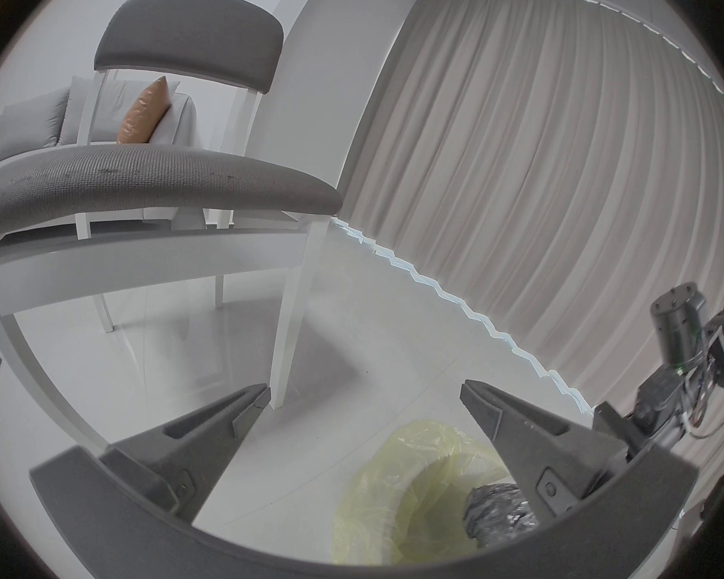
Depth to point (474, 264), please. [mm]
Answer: 1235 mm.
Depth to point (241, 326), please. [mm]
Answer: 559 mm.
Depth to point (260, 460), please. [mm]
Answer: 300 mm.
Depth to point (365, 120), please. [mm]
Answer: 1657 mm.
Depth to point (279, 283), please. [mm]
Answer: 818 mm.
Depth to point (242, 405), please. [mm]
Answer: 70 mm.
